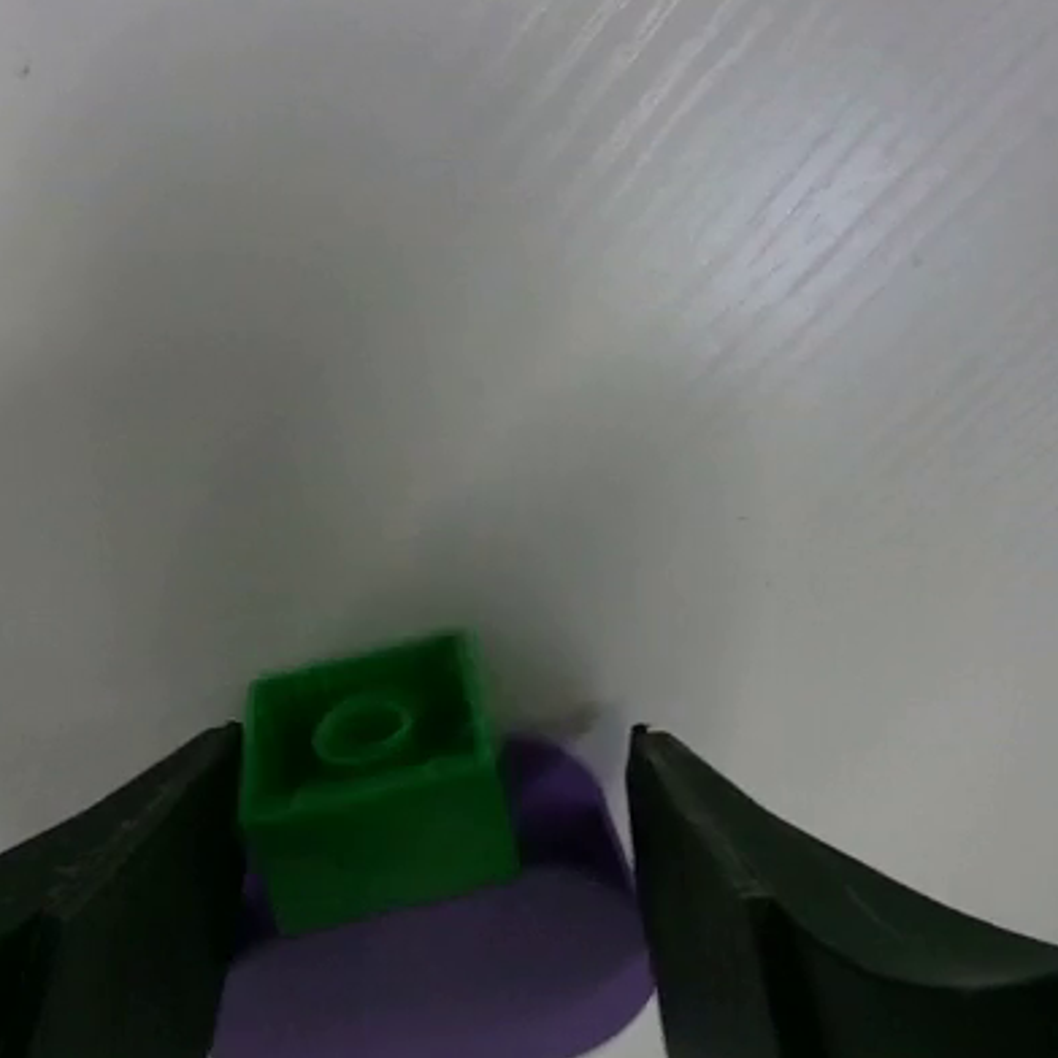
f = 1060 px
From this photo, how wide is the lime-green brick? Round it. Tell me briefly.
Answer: About 0.03 m, judging by the image.
